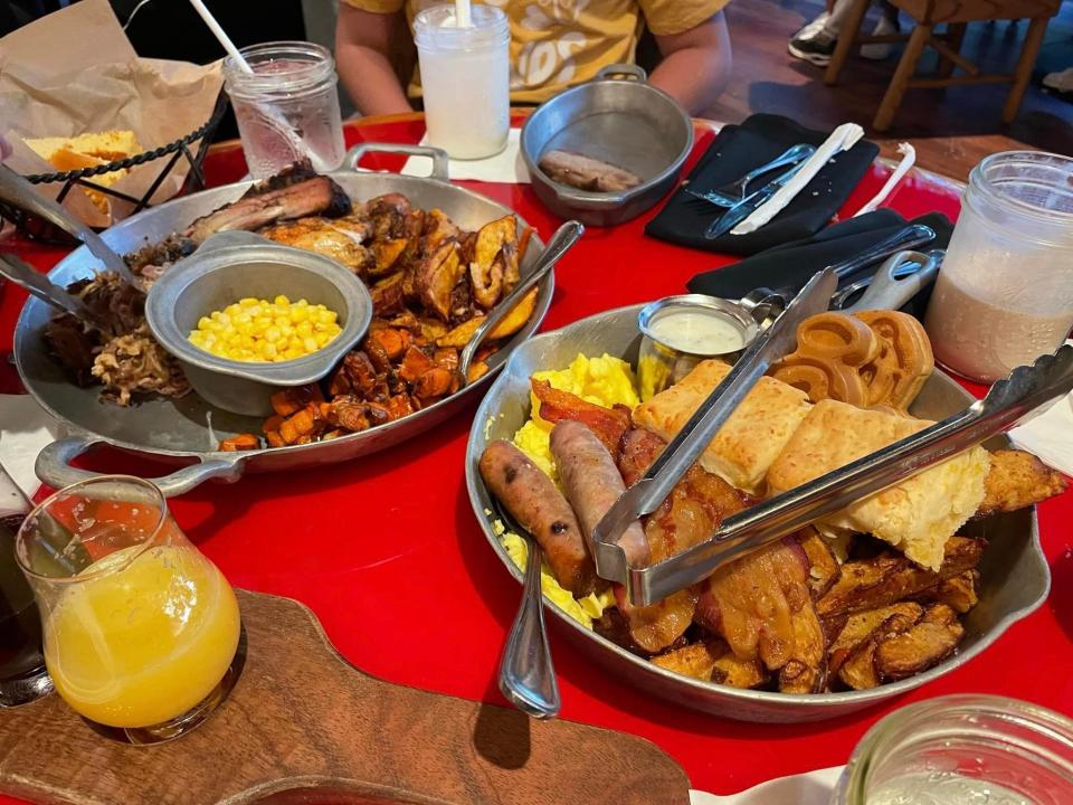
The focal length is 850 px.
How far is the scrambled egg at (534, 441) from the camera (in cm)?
48.8
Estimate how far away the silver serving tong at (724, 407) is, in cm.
39.8
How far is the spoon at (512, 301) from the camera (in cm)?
56.3
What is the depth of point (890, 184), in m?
0.731
